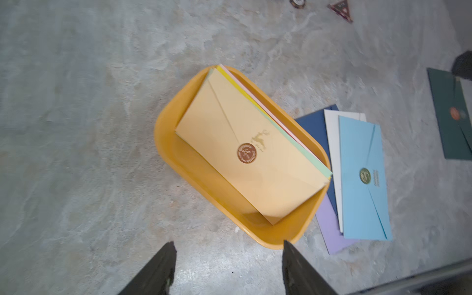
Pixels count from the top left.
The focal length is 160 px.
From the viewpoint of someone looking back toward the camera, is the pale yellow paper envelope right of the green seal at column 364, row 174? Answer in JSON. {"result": "yes"}
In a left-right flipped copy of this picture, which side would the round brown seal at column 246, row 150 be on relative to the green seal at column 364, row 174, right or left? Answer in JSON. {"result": "right"}
